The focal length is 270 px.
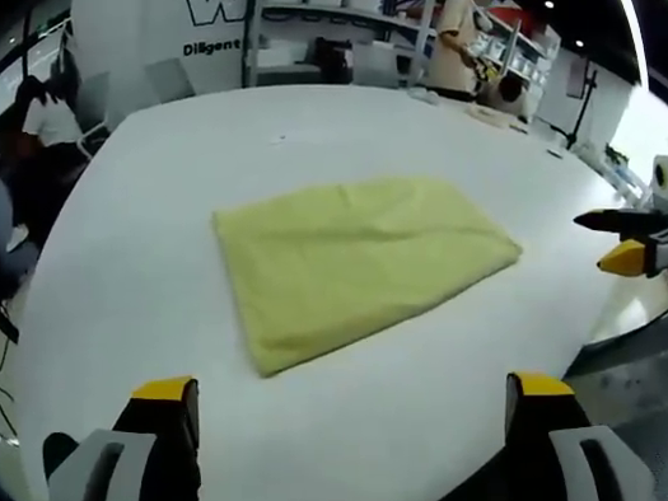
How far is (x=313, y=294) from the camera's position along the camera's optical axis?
252 millimetres

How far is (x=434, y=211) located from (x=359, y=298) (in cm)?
19.5

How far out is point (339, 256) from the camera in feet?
0.952

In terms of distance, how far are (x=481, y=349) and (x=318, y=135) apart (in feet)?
1.631

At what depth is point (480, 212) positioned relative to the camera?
1.284 ft

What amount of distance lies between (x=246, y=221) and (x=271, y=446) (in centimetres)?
24.2

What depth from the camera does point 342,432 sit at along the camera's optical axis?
16.6cm

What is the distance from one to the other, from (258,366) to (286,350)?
27 millimetres

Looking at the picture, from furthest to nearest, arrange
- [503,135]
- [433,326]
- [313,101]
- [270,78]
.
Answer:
[270,78], [503,135], [313,101], [433,326]

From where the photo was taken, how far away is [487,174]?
0.520 meters

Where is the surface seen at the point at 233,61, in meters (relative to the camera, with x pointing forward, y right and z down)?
(1.921, -0.958, -1.748)

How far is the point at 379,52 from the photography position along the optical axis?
1.809 metres

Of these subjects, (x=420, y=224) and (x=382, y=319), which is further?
(x=420, y=224)

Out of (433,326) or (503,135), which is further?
(503,135)

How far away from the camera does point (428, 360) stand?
8.40 inches

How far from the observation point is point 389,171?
450mm

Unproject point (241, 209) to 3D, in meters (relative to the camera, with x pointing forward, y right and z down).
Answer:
(0.331, -0.120, -0.053)

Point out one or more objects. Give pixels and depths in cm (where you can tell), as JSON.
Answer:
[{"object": "wide white desk", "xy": [129, 260], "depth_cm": 25.5}, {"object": "yellow garment", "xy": [364, 260], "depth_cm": 29.0}, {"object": "seated person", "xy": [46, 120]}, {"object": "standing person", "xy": [453, 43], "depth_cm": 100.8}]
